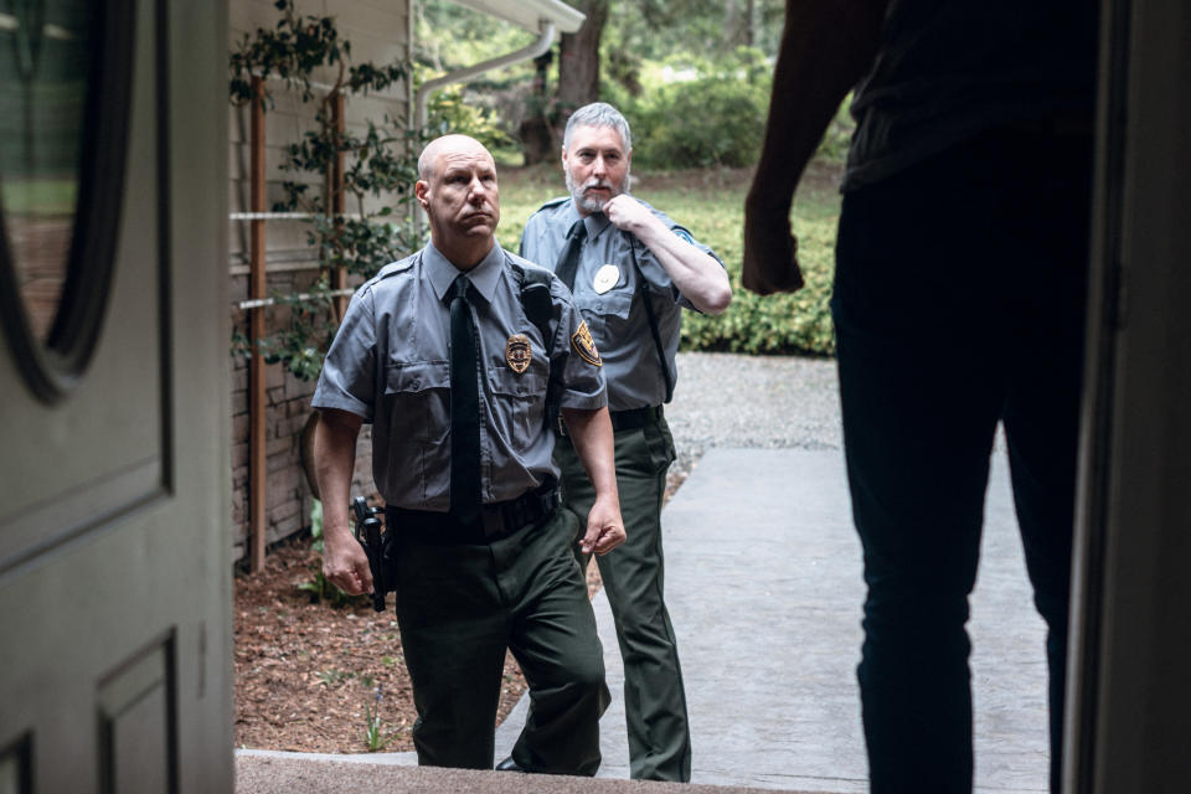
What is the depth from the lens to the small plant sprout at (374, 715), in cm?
492.2
